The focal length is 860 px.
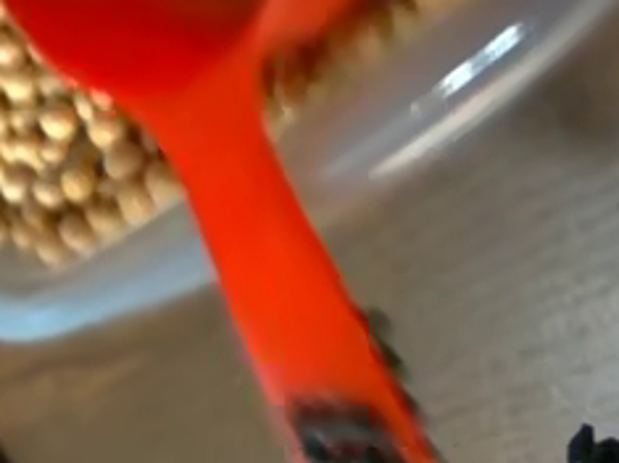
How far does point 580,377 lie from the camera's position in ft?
0.611

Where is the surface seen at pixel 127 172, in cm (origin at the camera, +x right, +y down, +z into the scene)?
(-3.2, -1.0, 14.6)

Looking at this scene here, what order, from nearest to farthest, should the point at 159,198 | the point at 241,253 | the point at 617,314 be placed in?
the point at 241,253, the point at 159,198, the point at 617,314

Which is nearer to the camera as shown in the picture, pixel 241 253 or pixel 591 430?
pixel 241 253

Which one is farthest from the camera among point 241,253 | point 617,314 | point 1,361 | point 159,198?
point 1,361

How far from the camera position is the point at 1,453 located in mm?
295

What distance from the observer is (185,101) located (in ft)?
0.362

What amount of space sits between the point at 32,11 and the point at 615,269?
4.56 inches

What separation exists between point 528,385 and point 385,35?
10.1 cm

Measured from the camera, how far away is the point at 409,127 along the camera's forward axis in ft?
0.363

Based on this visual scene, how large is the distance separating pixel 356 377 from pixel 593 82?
0.265 feet

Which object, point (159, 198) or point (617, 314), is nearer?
point (159, 198)

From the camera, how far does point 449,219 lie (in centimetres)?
18.4

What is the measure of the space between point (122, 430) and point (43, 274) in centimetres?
12.2

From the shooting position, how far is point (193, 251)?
0.428 ft

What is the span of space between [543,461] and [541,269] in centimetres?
4.6

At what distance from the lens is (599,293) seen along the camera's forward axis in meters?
0.178

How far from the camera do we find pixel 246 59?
0.109 m

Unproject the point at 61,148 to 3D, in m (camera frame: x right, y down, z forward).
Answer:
(-0.045, -0.015, 0.152)

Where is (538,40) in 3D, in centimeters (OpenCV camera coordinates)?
(2.4, -2.1, 10.2)

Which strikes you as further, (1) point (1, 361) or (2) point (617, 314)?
(1) point (1, 361)

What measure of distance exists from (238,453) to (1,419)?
0.328 ft

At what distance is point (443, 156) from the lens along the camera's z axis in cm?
17.9
